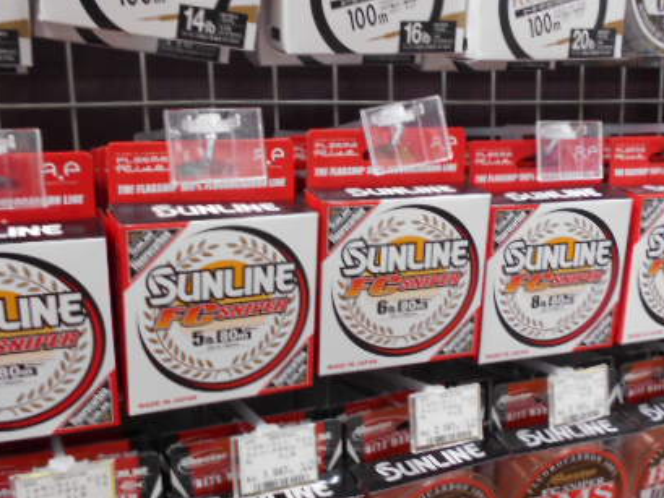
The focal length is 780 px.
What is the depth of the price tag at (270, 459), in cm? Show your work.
Edges: (232, 460), (320, 460)
Physical size: about 4.6 cm
Size in pixels = 320 - 232 = 88 px
Distance from the camera = focal length * physical size / size in pixels = 780 * 4.6 / 88 = 40.8 cm
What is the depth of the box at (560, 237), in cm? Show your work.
Edges: (533, 137), (533, 358)
Physical size: about 13.5 cm
Size in pixels = 358 - 137 = 221 px
Distance from the camera = focal length * physical size / size in pixels = 780 * 13.5 / 221 = 47.6 cm
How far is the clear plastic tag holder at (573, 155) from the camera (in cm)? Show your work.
Edges: (535, 151), (603, 151)
Physical size: about 4.0 cm
Size in pixels = 603 - 535 = 68 px
Distance from the camera = focal length * physical size / size in pixels = 780 * 4.0 / 68 = 45.9 cm
